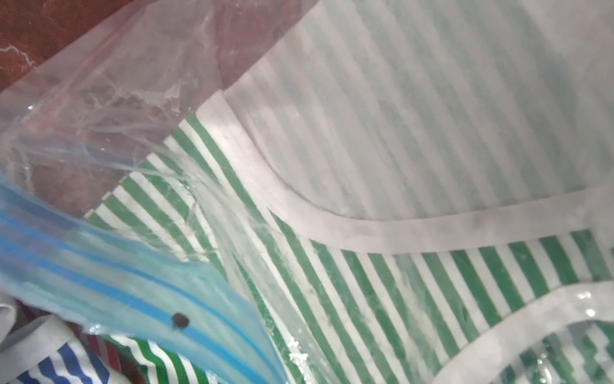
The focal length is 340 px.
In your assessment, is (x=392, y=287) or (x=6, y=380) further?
(x=6, y=380)

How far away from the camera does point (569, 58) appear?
0.399ft

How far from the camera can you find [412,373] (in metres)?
0.14

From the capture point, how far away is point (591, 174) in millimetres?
123

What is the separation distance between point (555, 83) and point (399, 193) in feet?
0.20

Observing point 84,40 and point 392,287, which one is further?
point 84,40

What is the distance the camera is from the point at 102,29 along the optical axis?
172 millimetres

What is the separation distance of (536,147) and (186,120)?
0.468ft

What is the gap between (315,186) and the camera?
0.14 metres

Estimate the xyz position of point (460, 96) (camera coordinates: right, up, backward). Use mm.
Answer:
(56, 32, -130)

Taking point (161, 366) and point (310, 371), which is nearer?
point (310, 371)

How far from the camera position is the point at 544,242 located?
0.13 metres

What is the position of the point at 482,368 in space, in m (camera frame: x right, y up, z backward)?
(0.069, -0.066, -0.132)

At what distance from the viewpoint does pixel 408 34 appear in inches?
5.22

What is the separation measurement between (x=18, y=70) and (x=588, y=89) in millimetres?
269

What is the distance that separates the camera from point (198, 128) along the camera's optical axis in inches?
6.10

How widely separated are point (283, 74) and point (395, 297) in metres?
0.10
